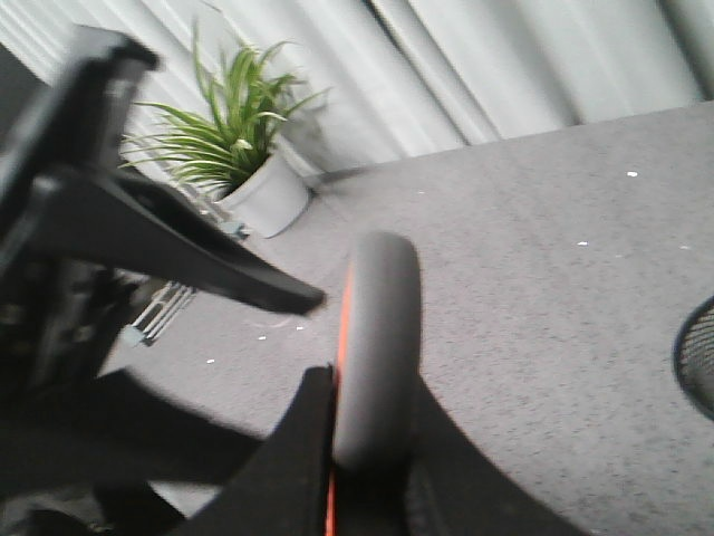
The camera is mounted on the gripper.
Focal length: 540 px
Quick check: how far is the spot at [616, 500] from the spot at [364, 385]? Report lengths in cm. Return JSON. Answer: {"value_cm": 34.3}
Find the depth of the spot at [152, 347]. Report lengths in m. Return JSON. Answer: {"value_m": 1.222}
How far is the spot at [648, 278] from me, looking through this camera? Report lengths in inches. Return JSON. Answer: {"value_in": 17.8}
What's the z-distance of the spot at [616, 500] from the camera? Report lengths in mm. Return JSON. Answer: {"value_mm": 347}
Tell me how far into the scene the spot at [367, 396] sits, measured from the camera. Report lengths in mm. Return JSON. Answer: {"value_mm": 75}
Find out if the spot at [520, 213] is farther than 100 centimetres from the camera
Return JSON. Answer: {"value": false}
